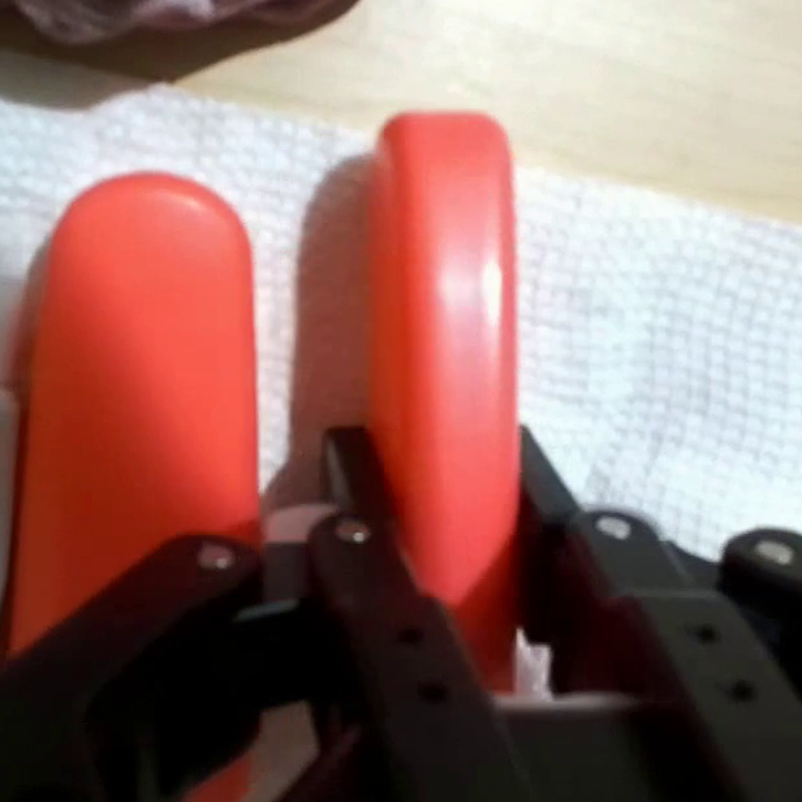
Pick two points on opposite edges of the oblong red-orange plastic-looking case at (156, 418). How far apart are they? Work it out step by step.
True size ≈ 3.7 cm
Endpoints: (26, 408), (257, 427)
Apparent size = √((257 − 26)² + (427 − 408)²) = 232 px
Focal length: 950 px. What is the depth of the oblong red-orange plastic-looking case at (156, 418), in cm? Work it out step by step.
Distance from the camera = focal length × true size / apparent size = 950 × 3.7 / 232 = 15.2 cm
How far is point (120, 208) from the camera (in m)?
0.151
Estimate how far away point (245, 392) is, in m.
0.155
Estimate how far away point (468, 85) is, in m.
0.181
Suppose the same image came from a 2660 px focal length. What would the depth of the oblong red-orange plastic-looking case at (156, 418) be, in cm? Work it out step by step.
Distance from the camera = focal length × true size / apparent size = 2660 × 3.7 / 232 = 42.4 cm
